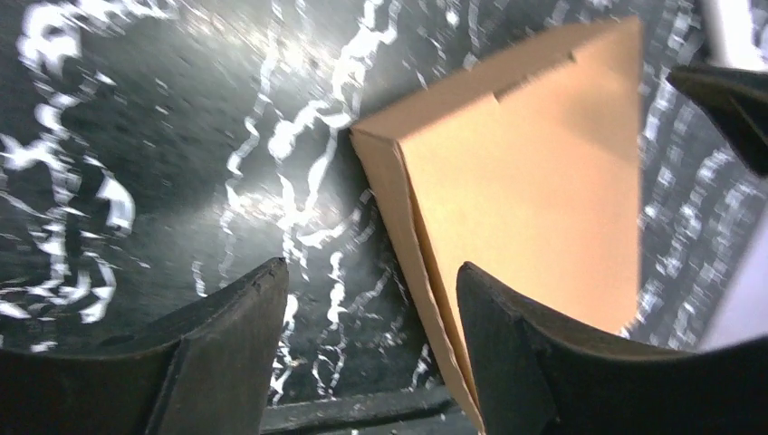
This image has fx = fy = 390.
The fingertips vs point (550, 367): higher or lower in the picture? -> higher
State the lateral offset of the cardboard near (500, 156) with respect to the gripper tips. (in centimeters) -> right by 7.0
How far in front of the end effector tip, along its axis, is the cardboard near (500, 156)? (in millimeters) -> 83
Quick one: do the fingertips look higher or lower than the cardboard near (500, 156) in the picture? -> lower
